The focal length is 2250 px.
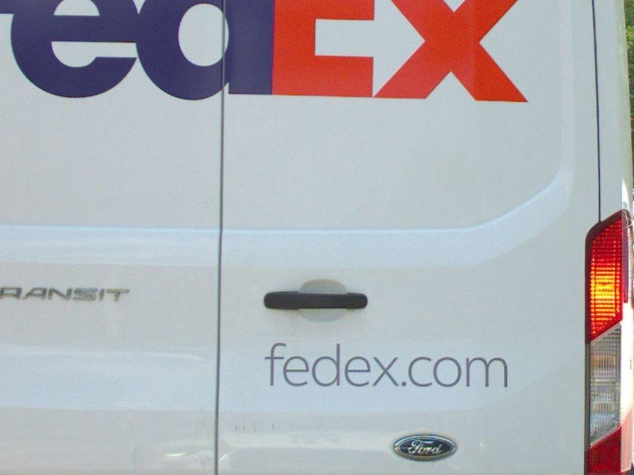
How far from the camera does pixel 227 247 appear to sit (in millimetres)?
5206

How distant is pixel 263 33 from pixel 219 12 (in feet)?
0.38

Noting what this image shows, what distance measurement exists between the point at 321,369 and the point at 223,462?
31 centimetres

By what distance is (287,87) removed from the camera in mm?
5200

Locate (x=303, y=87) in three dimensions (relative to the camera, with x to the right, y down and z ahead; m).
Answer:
(-0.03, -0.35, 5.22)

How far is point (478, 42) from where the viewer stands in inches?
204

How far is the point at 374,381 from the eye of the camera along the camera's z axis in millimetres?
5136

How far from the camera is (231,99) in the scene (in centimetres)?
520

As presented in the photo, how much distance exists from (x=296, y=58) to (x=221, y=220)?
0.41m

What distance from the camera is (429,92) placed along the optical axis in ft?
17.0

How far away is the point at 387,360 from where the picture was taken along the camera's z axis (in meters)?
5.16

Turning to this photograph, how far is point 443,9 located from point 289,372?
0.91 metres

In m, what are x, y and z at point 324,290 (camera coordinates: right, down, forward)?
(0.02, 0.12, 5.13)

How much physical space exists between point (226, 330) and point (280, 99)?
54cm

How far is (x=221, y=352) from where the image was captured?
5181 mm

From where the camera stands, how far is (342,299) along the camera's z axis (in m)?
5.13

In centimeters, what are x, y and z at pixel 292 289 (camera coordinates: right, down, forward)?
(-6, 12, 514)

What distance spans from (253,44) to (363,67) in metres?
0.26
